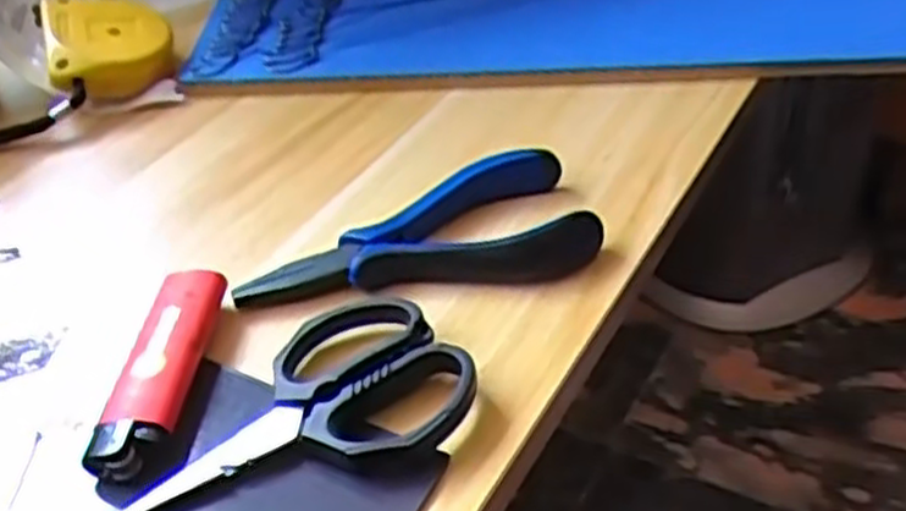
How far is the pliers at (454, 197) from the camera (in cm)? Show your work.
Edge pixels: (236, 287), (596, 255)
Actual size parallel to the image plane ≈ 12.6 cm
Size in the image = sqrt((596 - 236)^2 + (287 - 255)^2) = 361 px
Focal length ≈ 940 px
Distance = focal length * actual size / size in the image = 940 * 12.6 / 361 = 32.8 cm
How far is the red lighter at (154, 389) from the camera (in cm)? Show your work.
Edge pixels: (209, 270), (109, 482)
Actual size parallel to the image plane ≈ 7.0 cm
Size in the image = sqrt((209 - 109)^2 + (482 - 270)^2) = 234 px
Distance = focal length * actual size / size in the image = 940 * 7.0 / 234 = 28.1 cm
